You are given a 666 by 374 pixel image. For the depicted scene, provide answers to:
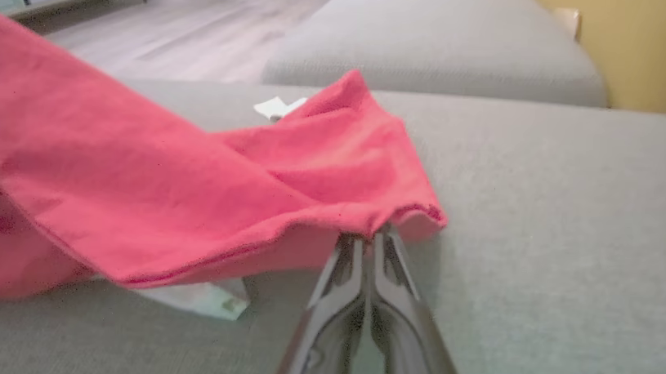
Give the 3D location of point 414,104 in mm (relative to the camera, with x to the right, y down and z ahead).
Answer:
(77, -78, 375)

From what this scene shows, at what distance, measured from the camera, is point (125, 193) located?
0.523 ft

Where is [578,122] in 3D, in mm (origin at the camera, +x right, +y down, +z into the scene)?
(216, -58, 340)

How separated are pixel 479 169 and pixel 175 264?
0.21 meters

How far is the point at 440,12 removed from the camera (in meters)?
0.76

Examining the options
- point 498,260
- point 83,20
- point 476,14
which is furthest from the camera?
point 83,20

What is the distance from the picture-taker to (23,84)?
6.38 inches

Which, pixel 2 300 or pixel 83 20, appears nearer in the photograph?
pixel 2 300

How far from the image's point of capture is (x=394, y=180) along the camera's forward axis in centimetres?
24.1

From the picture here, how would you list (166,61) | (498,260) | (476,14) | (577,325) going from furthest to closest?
(166,61) → (476,14) → (498,260) → (577,325)

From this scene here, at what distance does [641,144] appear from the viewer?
0.989 ft

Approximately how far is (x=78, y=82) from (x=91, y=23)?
2828 mm

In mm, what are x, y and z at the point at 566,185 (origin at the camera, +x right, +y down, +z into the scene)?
(152, -1, 250)

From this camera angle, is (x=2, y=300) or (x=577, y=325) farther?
(x=2, y=300)

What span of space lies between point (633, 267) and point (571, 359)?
0.07m

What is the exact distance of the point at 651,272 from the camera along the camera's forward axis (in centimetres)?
18.9

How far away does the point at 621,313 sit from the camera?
0.562 feet

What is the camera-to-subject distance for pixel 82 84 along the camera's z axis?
6.74 inches

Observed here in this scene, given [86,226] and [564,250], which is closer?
[86,226]

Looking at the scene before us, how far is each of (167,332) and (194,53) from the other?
1.91m

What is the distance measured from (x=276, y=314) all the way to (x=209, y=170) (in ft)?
0.23

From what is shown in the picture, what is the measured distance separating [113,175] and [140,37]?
231.8cm

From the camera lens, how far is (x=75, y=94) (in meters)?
0.17
